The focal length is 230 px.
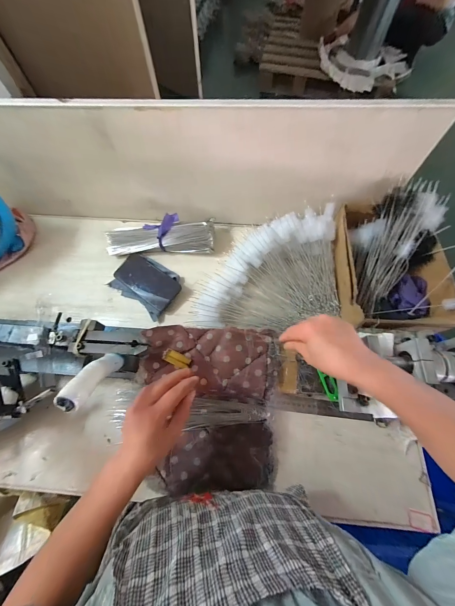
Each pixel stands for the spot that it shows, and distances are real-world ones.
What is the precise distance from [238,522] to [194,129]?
25.53 inches

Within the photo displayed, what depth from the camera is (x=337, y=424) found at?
44.9 centimetres

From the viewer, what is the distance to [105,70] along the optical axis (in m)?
1.51

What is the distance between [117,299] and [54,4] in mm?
1799

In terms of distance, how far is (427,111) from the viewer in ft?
1.26

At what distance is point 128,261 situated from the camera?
0.57m

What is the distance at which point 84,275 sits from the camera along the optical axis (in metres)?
0.58

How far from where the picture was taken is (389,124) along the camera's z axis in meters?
0.41

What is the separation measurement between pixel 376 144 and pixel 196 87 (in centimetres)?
218.3

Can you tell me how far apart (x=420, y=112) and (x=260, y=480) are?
66.9 centimetres

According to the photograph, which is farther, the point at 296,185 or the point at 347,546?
the point at 296,185

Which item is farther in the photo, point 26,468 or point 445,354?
point 26,468

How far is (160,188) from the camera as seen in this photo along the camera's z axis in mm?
553

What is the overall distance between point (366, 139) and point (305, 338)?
1.341 ft

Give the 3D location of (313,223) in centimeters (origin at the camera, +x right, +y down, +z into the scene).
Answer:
(19.5, -18.1, 53.2)

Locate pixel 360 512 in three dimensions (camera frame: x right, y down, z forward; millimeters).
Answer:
(219, 345, 385)

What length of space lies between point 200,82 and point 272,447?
260.3 cm

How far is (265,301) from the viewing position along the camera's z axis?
1.766ft

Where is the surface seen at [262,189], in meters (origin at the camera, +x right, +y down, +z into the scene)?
(0.081, -0.266, 0.549)

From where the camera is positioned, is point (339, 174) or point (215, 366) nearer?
point (215, 366)

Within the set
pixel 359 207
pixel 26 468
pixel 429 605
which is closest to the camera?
pixel 429 605

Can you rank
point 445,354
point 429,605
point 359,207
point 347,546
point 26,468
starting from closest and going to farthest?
point 429,605 → point 347,546 → point 445,354 → point 26,468 → point 359,207

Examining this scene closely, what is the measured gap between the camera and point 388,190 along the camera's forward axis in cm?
49.5
